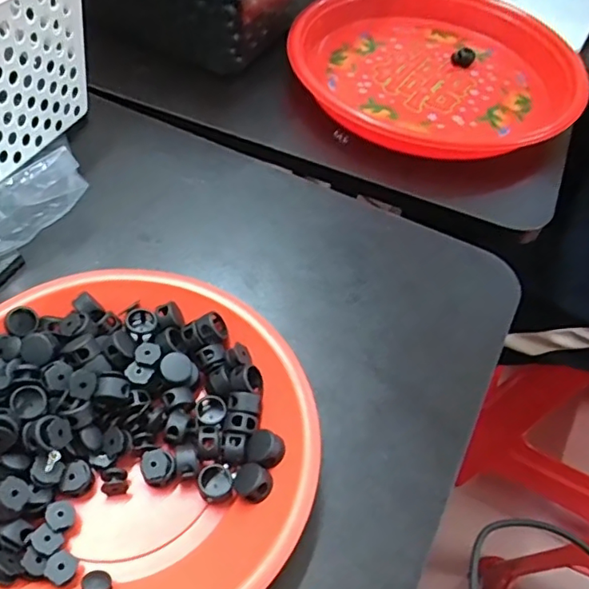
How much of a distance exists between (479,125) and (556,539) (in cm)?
82.6

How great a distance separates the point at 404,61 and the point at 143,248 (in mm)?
305

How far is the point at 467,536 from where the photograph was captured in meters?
1.033

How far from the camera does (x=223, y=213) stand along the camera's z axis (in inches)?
15.41

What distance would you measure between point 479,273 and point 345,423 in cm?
14.9

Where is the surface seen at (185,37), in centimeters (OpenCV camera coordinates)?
(-9.2, -21.1, 46.5)

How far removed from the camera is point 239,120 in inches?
20.17

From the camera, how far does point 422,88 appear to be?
48.4 centimetres

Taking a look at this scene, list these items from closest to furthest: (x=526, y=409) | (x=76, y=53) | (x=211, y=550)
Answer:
(x=211, y=550) → (x=76, y=53) → (x=526, y=409)

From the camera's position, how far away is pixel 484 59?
521 mm

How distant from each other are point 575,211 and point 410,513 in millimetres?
556

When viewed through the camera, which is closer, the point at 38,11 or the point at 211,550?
the point at 211,550

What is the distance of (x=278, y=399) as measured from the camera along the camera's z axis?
0.928 feet

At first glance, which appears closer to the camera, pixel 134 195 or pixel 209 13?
pixel 134 195

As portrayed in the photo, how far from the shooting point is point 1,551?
0.728 feet

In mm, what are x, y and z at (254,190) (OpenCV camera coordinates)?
(-30, -75, 405)

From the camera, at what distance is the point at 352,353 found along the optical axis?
1.080 ft

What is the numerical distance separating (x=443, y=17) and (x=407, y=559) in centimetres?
46.9

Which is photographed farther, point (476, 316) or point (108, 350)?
point (476, 316)

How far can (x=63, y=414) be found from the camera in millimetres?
250

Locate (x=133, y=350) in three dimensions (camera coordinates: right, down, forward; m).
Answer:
(-0.084, 0.029, 0.279)

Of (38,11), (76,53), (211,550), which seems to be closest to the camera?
(211,550)

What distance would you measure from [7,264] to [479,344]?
29.4cm
